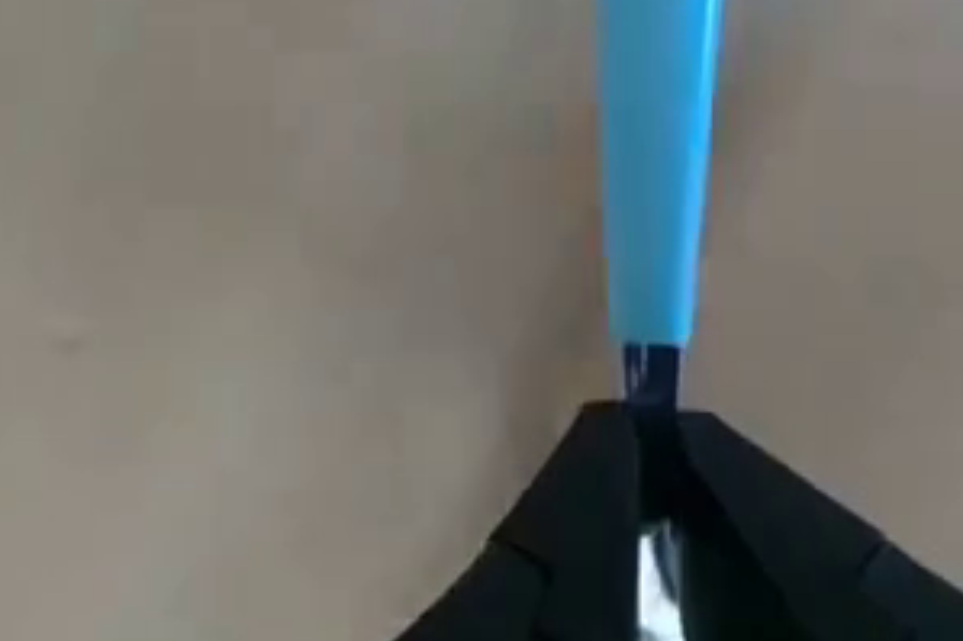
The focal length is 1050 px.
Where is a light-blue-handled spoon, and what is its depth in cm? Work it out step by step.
Pixel: (674, 14)
Edge pixels: (599, 50), (715, 55)
Apparent size = sqrt((715 - 599)**2 + (55 - 50)**2) = 116 px
True size ~ 1.2 cm
Depth = focal length * true size / apparent size = 1050 * 1.2 / 116 = 10.9 cm
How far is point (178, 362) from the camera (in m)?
0.122
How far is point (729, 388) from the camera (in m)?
0.118
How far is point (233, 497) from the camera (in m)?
0.124
